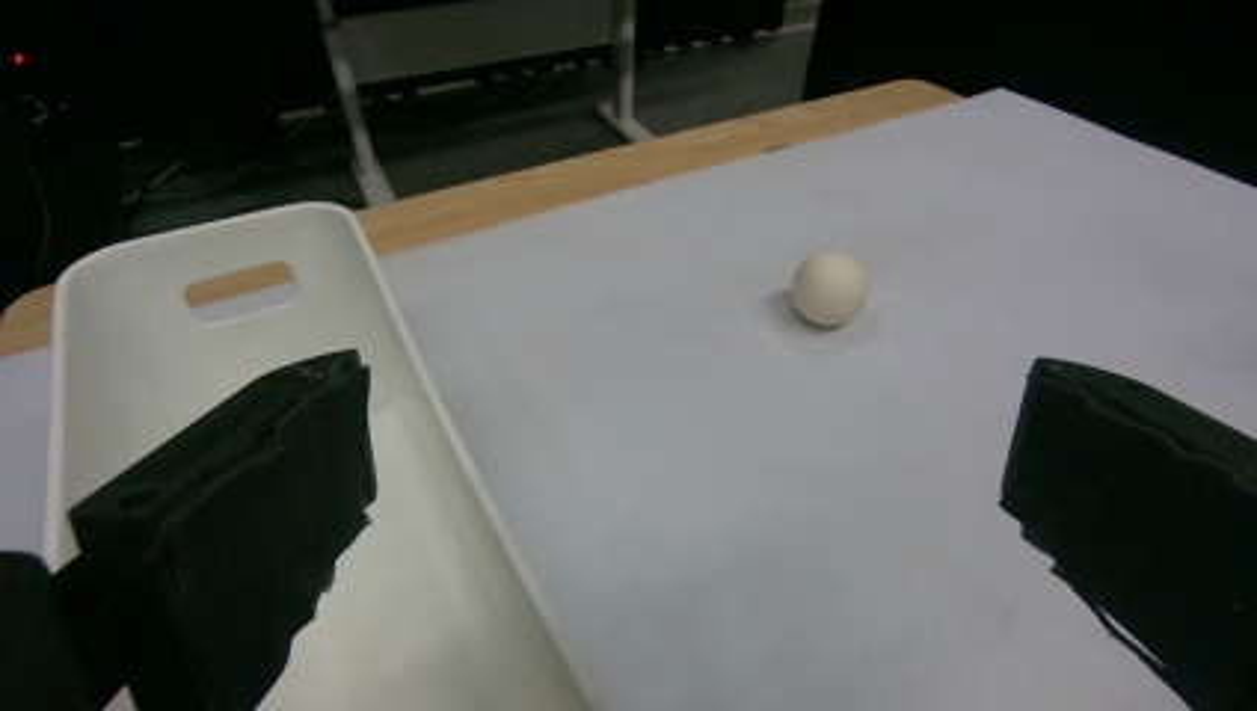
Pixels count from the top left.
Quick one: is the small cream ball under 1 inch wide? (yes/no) No
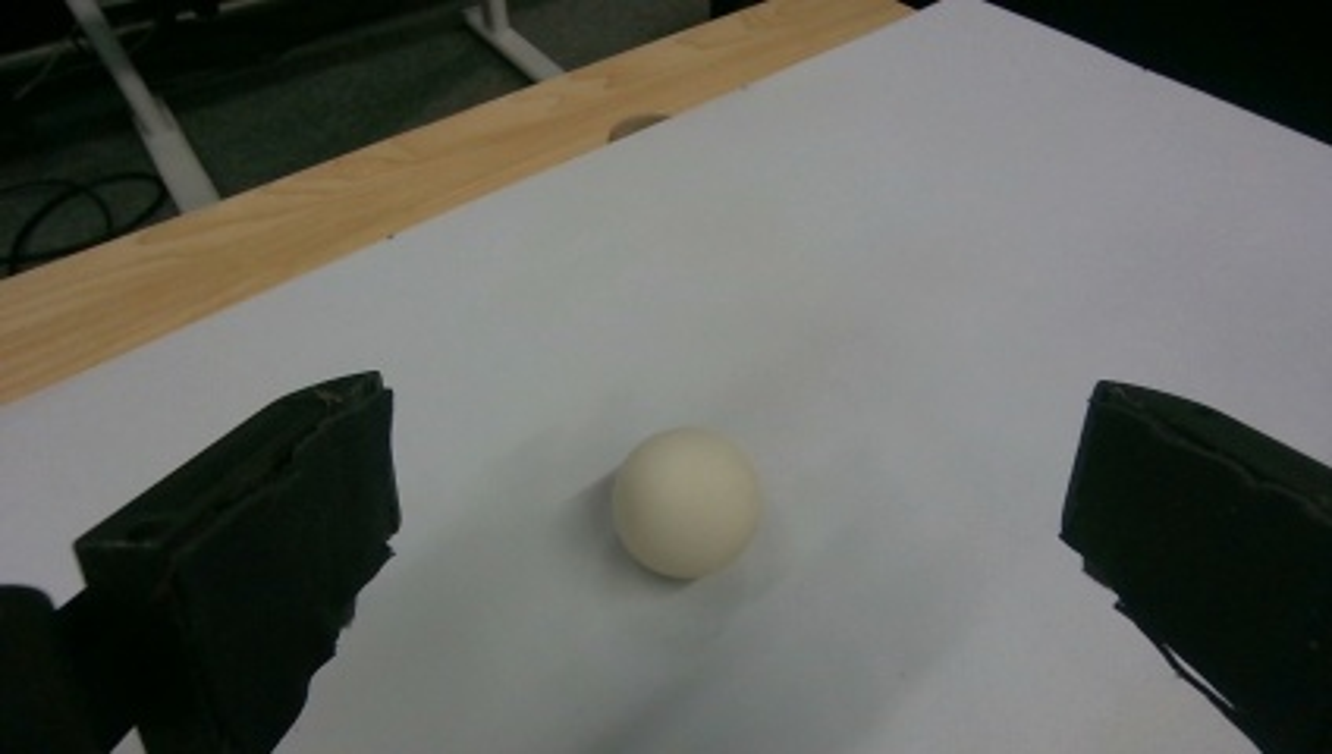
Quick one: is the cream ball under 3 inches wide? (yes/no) Yes
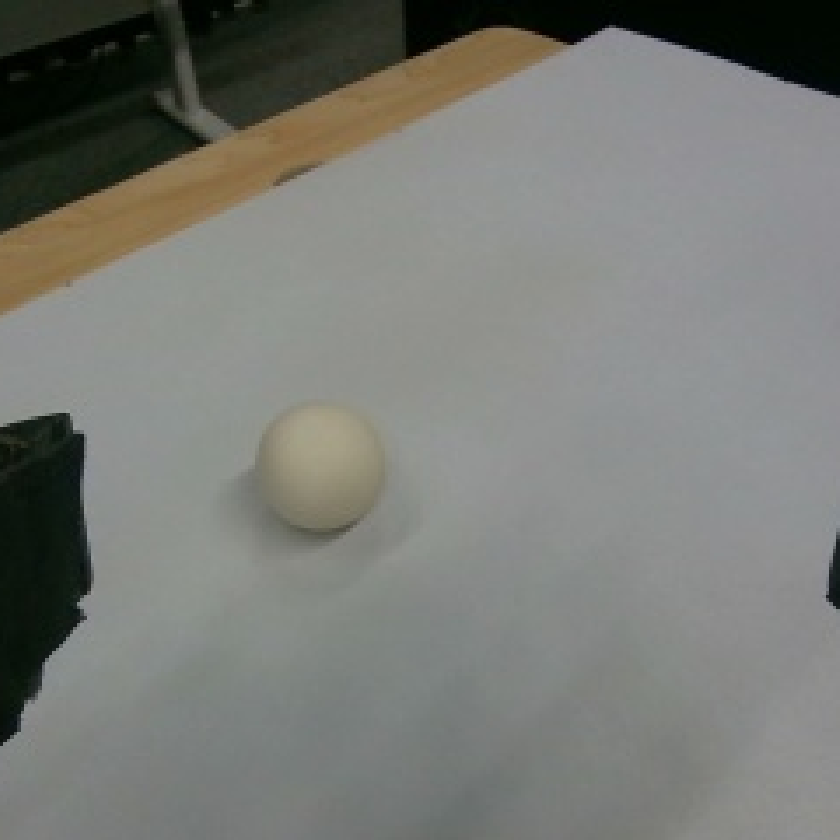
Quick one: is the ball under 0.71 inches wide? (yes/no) No
